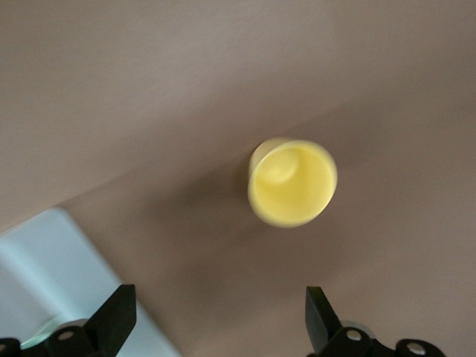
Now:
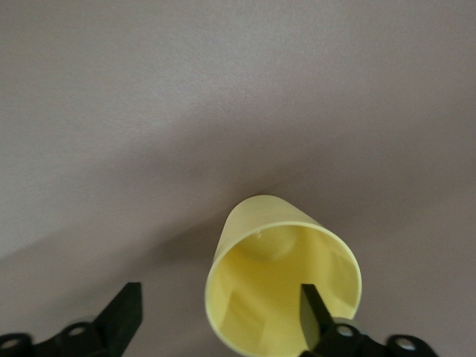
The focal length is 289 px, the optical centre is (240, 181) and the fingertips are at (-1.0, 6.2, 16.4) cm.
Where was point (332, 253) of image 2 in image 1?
[322, 172]
